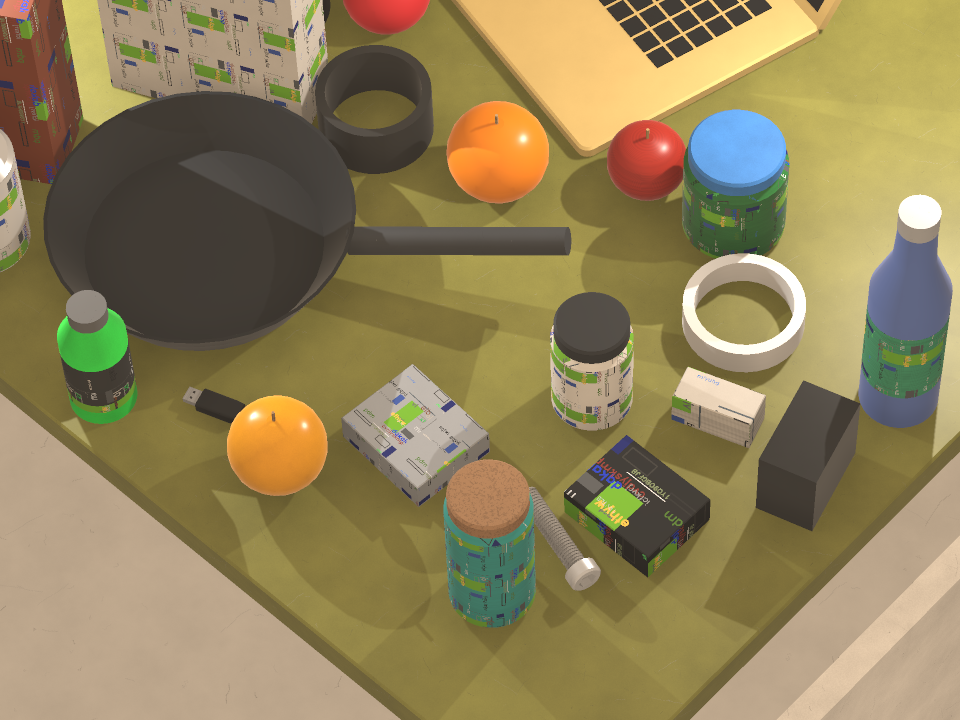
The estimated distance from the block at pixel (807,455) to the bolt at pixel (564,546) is 0.19 meters.
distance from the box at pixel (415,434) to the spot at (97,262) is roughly 0.31 meters
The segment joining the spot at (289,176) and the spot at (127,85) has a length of 0.16 meters.
